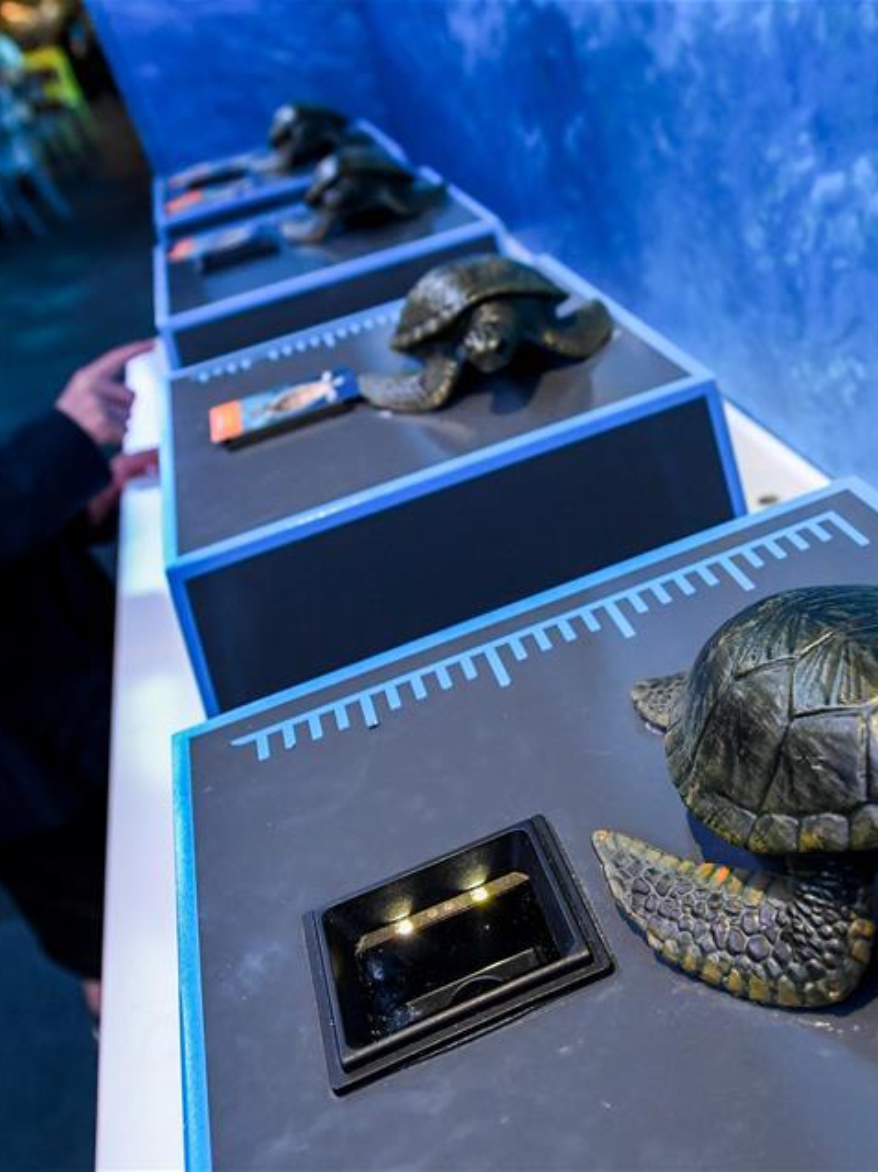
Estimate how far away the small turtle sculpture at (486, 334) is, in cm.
106.6
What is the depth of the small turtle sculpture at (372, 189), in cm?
170.6
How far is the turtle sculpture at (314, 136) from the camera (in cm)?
216.6
